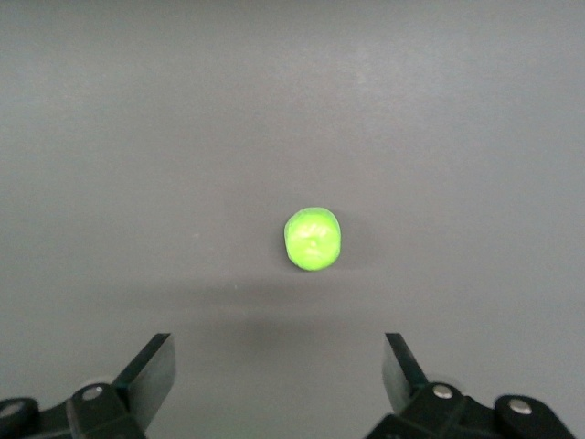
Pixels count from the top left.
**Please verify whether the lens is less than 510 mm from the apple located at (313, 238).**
yes

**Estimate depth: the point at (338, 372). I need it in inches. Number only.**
19.1

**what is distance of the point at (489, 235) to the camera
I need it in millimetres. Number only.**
454

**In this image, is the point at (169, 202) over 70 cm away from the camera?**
no

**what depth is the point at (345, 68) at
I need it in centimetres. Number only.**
43.2

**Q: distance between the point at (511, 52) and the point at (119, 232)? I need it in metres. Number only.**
0.544

